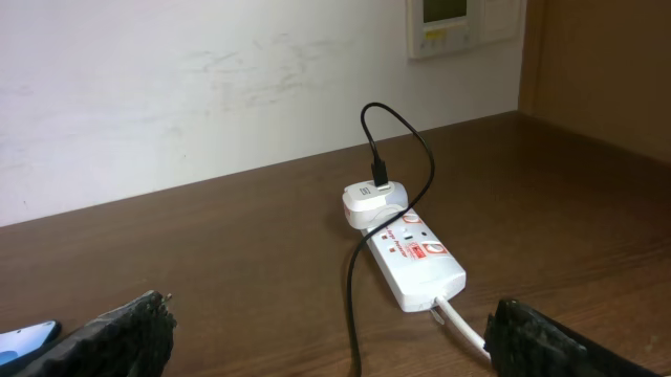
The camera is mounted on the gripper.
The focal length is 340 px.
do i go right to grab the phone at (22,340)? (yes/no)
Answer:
No.
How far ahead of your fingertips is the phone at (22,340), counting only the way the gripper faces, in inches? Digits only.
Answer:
6
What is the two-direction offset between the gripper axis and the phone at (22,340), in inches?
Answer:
left 12; down 8
